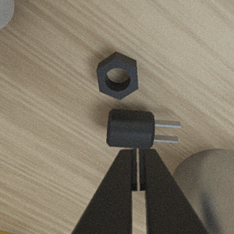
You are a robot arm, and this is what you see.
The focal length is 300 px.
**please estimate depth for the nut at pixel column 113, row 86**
The nut at pixel column 113, row 86 sits about 204 millimetres away.

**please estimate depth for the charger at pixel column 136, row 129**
The charger at pixel column 136, row 129 sits about 200 millimetres away.

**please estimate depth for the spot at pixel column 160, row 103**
The spot at pixel column 160, row 103 sits about 218 millimetres away.

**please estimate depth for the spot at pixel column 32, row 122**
The spot at pixel column 32, row 122 sits about 231 millimetres away.

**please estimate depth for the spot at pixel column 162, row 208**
The spot at pixel column 162, row 208 sits about 84 millimetres away.

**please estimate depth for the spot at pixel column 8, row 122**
The spot at pixel column 8, row 122 sits about 232 millimetres away.

